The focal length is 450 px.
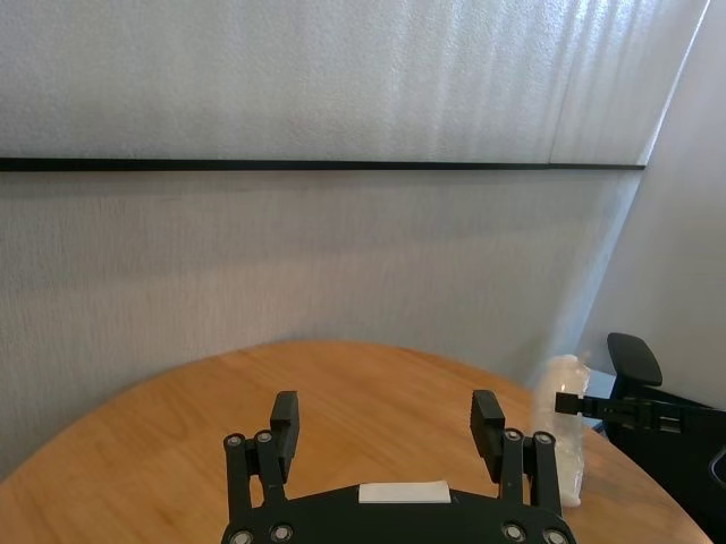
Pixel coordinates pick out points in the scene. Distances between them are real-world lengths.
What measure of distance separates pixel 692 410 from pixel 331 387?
1.145 ft

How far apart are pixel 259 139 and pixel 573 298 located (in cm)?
97.7

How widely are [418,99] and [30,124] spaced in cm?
43.7

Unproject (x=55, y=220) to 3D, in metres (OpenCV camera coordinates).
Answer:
(-0.284, -0.053, 0.414)

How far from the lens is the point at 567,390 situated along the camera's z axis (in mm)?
408

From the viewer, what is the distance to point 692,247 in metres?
1.069

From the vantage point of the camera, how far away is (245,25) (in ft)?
1.433

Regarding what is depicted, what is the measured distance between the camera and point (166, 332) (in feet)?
1.704

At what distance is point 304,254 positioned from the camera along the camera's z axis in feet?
1.964

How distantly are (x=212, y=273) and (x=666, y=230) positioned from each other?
1108 millimetres

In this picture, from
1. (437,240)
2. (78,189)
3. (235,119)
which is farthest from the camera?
(437,240)

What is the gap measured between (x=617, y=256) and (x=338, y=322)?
892mm

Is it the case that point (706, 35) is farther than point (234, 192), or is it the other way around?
point (706, 35)

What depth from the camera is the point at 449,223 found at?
0.756 m

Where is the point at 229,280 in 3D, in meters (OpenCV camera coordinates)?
(-0.157, 0.005, 0.546)

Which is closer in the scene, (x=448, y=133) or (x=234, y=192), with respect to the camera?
(x=234, y=192)

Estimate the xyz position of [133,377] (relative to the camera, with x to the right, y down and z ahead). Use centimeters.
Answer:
(-26.1, 11.8, 51.3)

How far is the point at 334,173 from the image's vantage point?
581 millimetres

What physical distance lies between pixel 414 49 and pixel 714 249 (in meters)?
0.931

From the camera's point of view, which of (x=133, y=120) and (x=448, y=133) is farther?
(x=448, y=133)

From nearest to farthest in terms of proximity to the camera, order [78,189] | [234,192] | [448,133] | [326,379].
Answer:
[78,189] < [234,192] < [326,379] < [448,133]

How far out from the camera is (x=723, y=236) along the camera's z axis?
1025 mm

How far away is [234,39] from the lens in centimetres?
43.6
